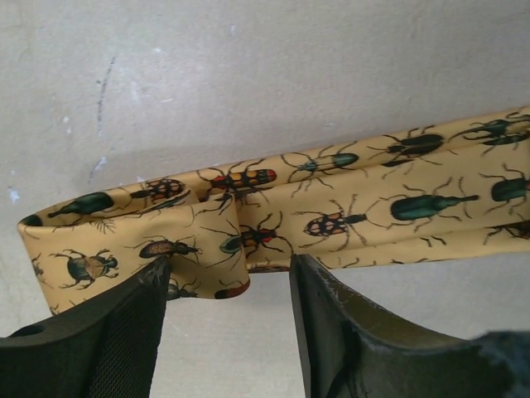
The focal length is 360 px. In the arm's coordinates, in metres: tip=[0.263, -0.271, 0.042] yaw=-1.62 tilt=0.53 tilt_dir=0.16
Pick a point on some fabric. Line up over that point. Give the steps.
Fabric: at (473, 186)
Where the gripper would land: (236, 262)
Error right in the picture ≈ 0.094 m
Error up in the picture ≈ 0.032 m
Picture right, in the arm's axes = (cos(yaw), sin(yaw)) = (cos(-1.62), sin(-1.62)) = (-0.049, -0.999)
Picture up, in the arm's axes = (-sin(yaw), cos(yaw)) = (0.999, -0.049)
Move = error right · picture right + error up · picture up = 0.094 · (-0.049, -0.999) + 0.032 · (0.999, -0.049) = (0.027, -0.095) m
Goal = tip + move = (0.263, -0.271) + (0.027, -0.095) = (0.290, -0.366) m
Length of the move = √(0.027² + (-0.095)²) = 0.099 m
Lined up already (within 0.02 m)? 0.099 ≥ 0.02, so no
